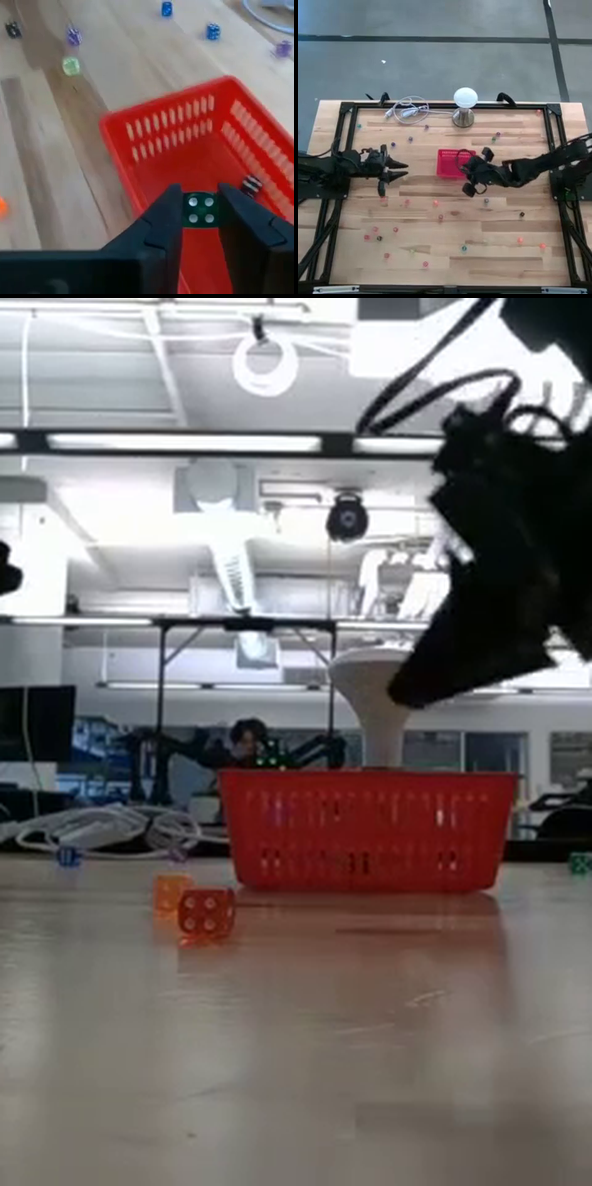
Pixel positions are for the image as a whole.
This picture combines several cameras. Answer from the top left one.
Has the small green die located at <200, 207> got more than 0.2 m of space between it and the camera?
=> No.
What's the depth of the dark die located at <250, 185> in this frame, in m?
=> 0.195 m.
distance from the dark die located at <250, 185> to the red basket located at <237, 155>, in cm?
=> 3.3 cm.
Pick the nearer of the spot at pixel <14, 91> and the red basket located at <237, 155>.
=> The red basket located at <237, 155>.
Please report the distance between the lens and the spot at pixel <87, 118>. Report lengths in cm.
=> 26.0 cm.
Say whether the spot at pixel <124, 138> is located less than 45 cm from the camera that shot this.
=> Yes.
